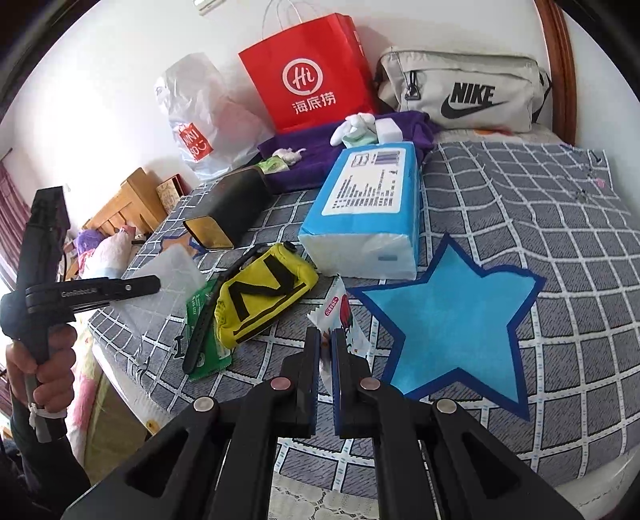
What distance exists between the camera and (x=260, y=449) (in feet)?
0.162

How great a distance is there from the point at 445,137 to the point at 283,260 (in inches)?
14.17

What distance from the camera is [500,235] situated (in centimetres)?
18.2

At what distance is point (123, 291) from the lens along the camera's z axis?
0.172 meters

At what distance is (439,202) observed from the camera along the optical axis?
0.245 metres

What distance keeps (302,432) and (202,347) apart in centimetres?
19.5

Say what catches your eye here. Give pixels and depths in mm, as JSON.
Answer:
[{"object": "small white snack packet", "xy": [340, 312], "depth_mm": 134}, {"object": "blue tissue pack", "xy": [368, 208], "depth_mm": 184}, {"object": "green packet", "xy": [216, 355], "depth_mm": 209}, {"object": "sleeve", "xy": [176, 266], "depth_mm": 234}, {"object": "yellow pouch", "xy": [260, 296], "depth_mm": 220}, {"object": "grey waist bag", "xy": [460, 92], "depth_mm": 301}]

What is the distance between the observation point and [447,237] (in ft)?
0.695

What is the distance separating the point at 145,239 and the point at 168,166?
1.629 ft

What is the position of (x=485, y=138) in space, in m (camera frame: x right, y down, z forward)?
(0.280, -0.233, 0.316)

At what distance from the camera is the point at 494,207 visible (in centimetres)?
20.5

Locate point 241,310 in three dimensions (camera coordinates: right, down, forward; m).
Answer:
(-0.076, 0.034, 0.215)

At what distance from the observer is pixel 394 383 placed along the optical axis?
146mm

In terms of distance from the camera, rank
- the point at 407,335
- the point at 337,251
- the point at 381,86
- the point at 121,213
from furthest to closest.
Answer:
the point at 121,213 → the point at 381,86 → the point at 337,251 → the point at 407,335

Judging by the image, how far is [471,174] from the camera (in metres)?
0.256

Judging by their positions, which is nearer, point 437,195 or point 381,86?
point 437,195

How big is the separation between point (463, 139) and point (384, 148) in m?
0.213

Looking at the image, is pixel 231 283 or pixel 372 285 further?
pixel 231 283
